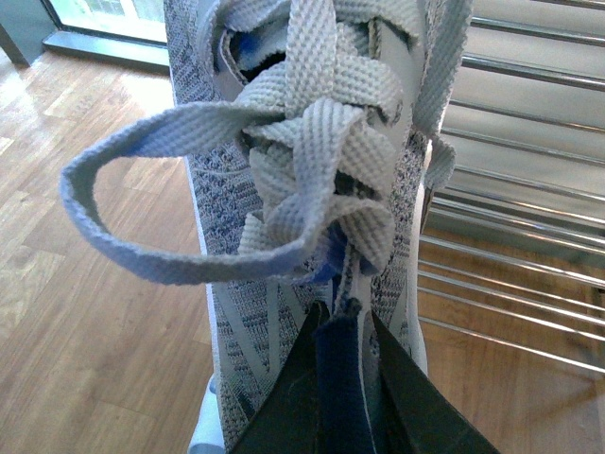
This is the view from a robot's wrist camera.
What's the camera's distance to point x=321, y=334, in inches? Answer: 3 inches from the camera.
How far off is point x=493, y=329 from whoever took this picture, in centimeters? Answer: The depth is 66 centimeters.
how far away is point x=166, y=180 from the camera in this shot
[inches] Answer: About 34 inches.
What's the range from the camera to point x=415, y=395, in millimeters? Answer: It's 65 millimeters away.
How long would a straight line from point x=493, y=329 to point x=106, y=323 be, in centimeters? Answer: I get 69 centimeters.
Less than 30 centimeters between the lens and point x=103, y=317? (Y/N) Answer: N
